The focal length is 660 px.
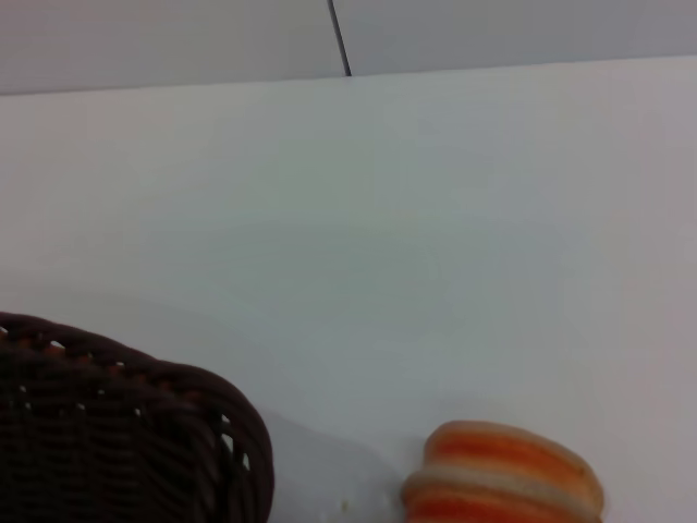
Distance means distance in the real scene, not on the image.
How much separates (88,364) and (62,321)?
165 millimetres

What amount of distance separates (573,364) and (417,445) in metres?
0.067

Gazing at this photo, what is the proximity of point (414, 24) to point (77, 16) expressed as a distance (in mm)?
244

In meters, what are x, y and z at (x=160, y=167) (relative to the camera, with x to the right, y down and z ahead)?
(-0.124, -0.061, 0.422)

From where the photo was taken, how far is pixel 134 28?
1.550 feet

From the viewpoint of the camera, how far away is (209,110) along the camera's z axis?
0.463 meters

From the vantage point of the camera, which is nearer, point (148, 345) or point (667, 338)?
point (667, 338)

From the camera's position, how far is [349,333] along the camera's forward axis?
0.288 metres

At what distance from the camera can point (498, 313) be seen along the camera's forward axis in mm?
279

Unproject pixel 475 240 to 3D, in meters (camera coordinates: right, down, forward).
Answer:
(0.057, -0.011, 0.314)

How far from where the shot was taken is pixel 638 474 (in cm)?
21.8

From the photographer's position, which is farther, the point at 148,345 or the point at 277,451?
the point at 148,345

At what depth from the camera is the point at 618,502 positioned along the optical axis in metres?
0.213

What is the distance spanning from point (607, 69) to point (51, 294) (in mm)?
340

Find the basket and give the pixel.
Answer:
(120, 435)

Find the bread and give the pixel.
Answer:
(503, 479)

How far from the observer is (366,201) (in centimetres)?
35.4

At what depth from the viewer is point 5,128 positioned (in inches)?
20.14

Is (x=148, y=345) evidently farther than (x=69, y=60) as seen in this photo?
No
